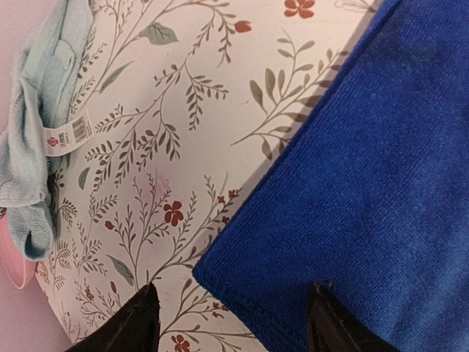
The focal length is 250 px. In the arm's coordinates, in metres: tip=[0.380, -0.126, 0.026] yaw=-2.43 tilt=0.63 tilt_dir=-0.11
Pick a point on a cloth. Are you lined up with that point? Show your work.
Cloth: pixel (360, 209)
Where the gripper would land if lowered vertically: (250, 282)
Gap right in the picture ≈ 0.046 m
Gap up in the picture ≈ 0.037 m
Picture right, in the arm's axes = (cos(yaw), sin(yaw)) = (cos(-2.43), sin(-2.43)) = (-0.757, -0.653)
Picture up, in the arm's axes = (-sin(yaw), cos(yaw)) = (0.653, -0.757)
Move = gap right * picture right + gap up * picture up = 0.046 * (-0.757, -0.653) + 0.037 * (0.653, -0.757) = (-0.011, -0.058) m
Goal = tip + move = (0.380, -0.126) + (-0.011, -0.058) = (0.369, -0.184) m
Length of the move = sqrt((-0.011)^2 + (-0.058)^2) = 0.059 m
Lined up (within 0.02 m)? 0.059 >= 0.02, so no
